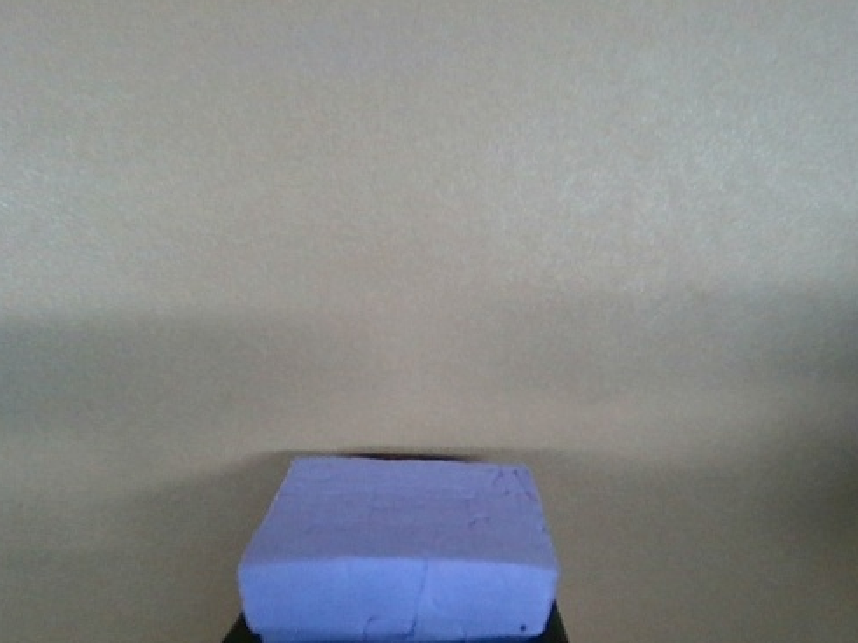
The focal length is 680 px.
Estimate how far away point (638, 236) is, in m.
0.200
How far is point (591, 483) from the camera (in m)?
0.211
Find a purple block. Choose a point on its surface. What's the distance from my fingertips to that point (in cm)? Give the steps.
Where the fingertips would meet: at (405, 639), depth ≈ 16.4 cm
Purple block: at (369, 549), depth ≈ 13.1 cm
Forward = object depth - fingertip depth = 13.1 - 16.4 = -3.3 cm
Right of the fingertips ≈ -0.5 cm
Down from the fingertips ≈ -3.0 cm
Total distance = sqrt(forward^2 + right^2 + down^2) = sqrt((-3.3)^2 + (-0.5)^2 + (-3.0)^2) = 4.5 cm
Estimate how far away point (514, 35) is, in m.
0.187
